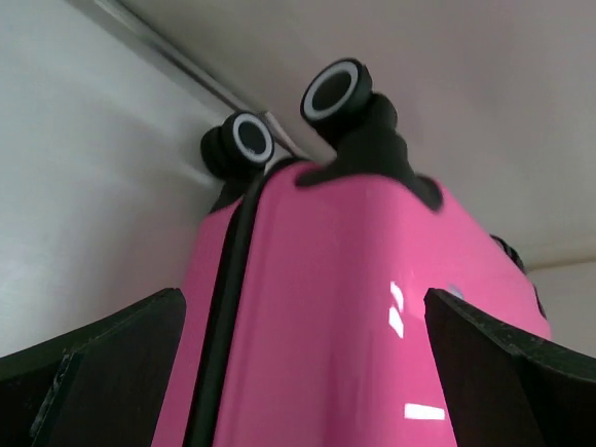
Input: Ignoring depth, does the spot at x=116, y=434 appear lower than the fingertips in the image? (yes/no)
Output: Yes
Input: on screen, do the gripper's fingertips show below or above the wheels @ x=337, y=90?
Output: Below
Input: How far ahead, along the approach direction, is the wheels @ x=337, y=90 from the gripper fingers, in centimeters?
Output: About 16.6 cm
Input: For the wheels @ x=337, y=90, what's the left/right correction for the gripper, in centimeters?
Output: 1.8 cm to the right
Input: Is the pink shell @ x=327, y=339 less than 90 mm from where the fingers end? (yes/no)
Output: Yes
